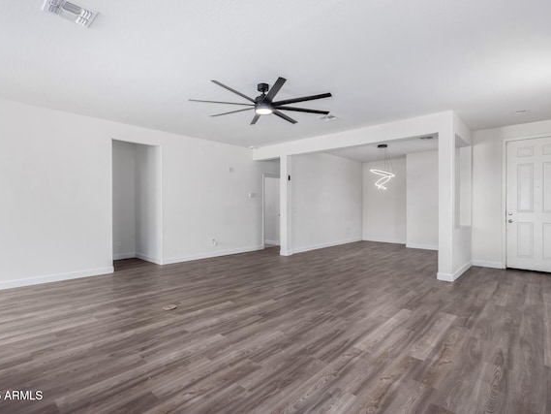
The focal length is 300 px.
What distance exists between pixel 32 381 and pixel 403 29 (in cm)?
390

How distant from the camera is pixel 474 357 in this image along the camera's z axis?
2387mm

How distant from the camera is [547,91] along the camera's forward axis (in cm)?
382

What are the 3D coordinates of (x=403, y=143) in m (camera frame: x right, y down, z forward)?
(3.08, -1.52, 7.13)

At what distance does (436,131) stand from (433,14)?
2864 millimetres

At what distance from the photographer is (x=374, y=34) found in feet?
8.41

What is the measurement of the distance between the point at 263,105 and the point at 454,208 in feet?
11.6

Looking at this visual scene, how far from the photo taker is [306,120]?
5.22 m

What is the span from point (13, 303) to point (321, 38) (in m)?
4.69

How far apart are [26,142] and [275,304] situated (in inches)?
176

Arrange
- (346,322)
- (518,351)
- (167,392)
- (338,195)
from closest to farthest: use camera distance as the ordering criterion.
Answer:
(167,392) < (518,351) < (346,322) < (338,195)

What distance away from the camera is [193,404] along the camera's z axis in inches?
73.4

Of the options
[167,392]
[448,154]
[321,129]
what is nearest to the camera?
[167,392]

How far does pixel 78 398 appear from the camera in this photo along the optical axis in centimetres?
196

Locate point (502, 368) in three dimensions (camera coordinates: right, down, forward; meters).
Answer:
(1.71, 1.22, 2.22)

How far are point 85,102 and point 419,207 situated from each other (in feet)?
26.1

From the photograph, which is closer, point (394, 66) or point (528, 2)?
point (528, 2)

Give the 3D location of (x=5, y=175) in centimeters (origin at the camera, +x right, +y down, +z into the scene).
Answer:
(-393, -47, 448)

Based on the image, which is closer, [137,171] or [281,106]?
[281,106]

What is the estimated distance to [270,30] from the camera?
99.6 inches

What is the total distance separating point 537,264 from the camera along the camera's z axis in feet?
17.4

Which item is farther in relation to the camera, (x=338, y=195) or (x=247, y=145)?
(x=338, y=195)

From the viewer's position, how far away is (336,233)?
8991 millimetres
